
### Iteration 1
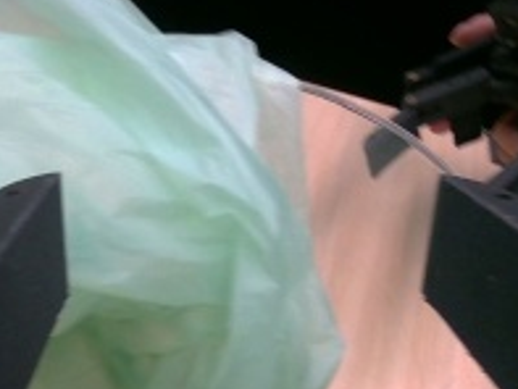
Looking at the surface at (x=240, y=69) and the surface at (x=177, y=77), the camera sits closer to the surface at (x=177, y=77).
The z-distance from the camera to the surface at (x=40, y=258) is 81 mm.
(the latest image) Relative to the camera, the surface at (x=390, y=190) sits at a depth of 424 mm.

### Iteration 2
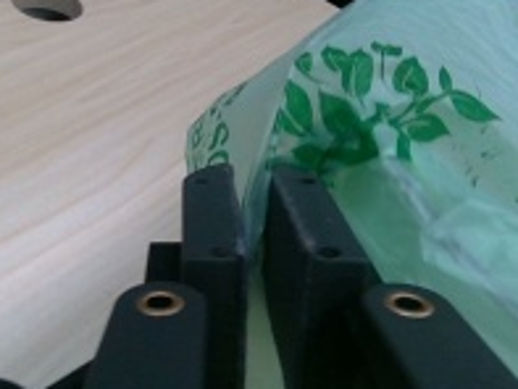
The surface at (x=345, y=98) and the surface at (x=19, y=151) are 201 mm apart.
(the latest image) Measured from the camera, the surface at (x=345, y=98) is 141 mm away.
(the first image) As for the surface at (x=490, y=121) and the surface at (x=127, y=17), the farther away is the surface at (x=490, y=121).
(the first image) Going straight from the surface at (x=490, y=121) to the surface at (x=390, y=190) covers 86 mm.
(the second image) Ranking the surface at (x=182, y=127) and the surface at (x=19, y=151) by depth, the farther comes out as the surface at (x=182, y=127).
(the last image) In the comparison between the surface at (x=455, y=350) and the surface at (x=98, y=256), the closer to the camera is the surface at (x=455, y=350).
